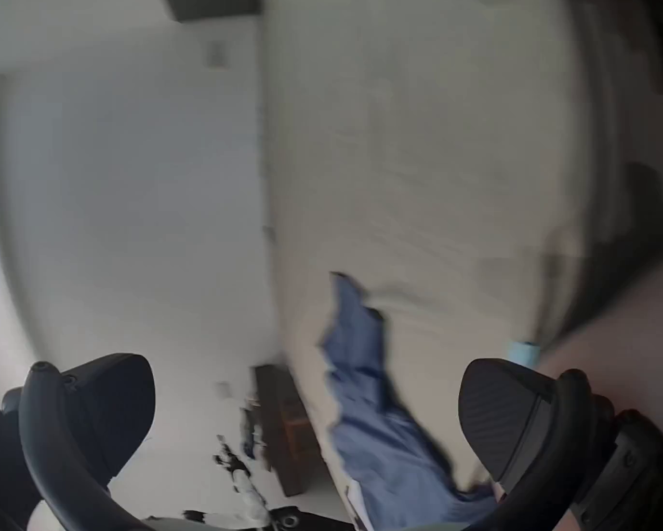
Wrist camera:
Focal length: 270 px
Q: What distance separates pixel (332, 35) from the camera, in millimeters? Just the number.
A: 268
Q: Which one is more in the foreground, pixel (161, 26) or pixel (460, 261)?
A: pixel (460, 261)
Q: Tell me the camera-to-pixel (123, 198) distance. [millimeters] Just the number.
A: 1177
